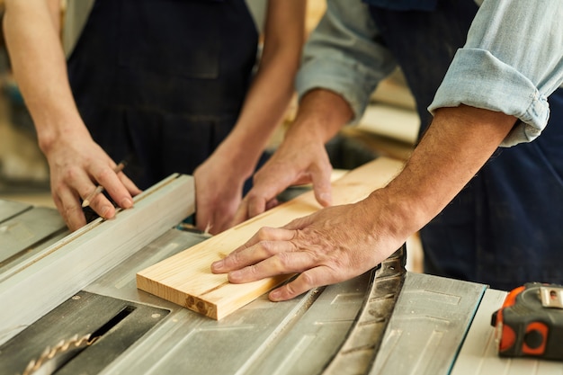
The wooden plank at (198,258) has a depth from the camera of 1.595 m.
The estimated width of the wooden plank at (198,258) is 0.110 m.
